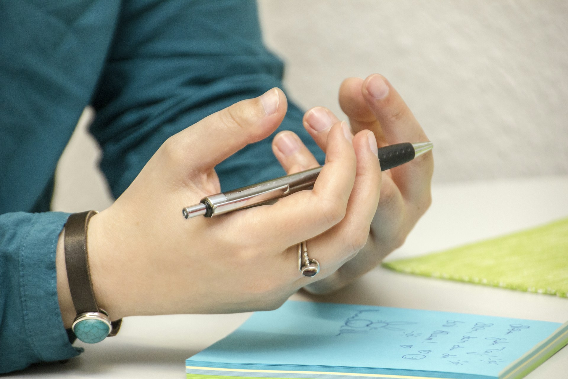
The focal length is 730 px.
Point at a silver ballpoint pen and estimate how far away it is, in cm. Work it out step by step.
Location: (293, 183)
Endpoints: (184, 213), (431, 145)
Span in pixels = √((431 - 184)² + (213 - 145)²) = 256 px
True span ≈ 13.6 cm
Distance = focal length × true span / span in pixels = 730 × 13.6 / 256 = 38.8 cm
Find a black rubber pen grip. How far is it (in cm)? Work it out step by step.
Location: (395, 155)
Endpoints: (379, 161), (413, 148)
Span in pixels = √((413 - 379)² + (161 - 148)²) = 36 px
True span ≈ 2.1 cm
Distance = focal length × true span / span in pixels = 730 × 2.1 / 36 = 42.6 cm
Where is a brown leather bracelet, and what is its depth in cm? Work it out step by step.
Location: (83, 284)
Endpoints: (71, 215), (95, 342)
Span in pixels = √((95 - 71)² + (342 - 215)²) = 129 px
True span ≈ 6.9 cm
Distance = focal length × true span / span in pixels = 730 × 6.9 / 129 = 39.0 cm
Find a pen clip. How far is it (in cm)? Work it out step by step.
Location: (246, 200)
Endpoints: (211, 207), (289, 190)
Span in pixels = √((289 - 211)² + (207 - 190)²) = 80 px
True span ≈ 4.1 cm
Distance = focal length × true span / span in pixels = 730 × 4.1 / 80 = 37.4 cm
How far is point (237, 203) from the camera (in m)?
0.370
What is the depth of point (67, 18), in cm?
56.6
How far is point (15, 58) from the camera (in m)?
0.540
